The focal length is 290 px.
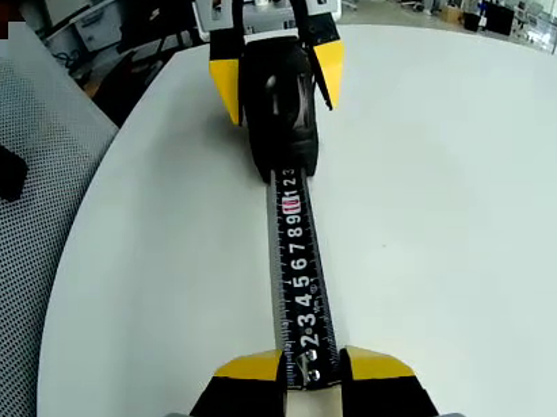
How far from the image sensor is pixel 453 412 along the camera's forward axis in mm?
89

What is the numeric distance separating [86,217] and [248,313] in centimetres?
17.1

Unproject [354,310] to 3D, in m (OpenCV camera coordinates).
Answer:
(0.037, 0.051, 0.133)

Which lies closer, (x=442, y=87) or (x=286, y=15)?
(x=442, y=87)

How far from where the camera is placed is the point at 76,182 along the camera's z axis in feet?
0.821

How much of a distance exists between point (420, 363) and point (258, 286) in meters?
0.093

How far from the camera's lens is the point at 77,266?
175mm

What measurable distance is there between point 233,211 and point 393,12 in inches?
176.92

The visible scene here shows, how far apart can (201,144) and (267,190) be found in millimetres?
93

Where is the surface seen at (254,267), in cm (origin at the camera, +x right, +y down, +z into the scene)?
(-1.4, 3.3, 15.8)

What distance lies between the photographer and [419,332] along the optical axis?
0.120 metres

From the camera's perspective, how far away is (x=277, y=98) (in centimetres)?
16.1

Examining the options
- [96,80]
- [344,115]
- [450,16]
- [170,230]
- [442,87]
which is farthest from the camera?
[450,16]

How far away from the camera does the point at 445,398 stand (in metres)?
0.095

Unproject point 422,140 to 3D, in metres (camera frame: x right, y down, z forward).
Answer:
(0.118, -0.058, 0.213)

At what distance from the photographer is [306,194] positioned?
0.172 metres

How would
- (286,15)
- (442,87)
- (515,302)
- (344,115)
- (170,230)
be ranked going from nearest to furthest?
(515,302)
(170,230)
(344,115)
(442,87)
(286,15)

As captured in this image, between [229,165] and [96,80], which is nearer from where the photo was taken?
[229,165]

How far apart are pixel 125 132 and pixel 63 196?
104 mm

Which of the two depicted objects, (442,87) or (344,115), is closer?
(344,115)

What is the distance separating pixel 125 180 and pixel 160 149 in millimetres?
45

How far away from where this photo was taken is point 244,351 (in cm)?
12.8

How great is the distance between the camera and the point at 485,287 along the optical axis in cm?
12.6
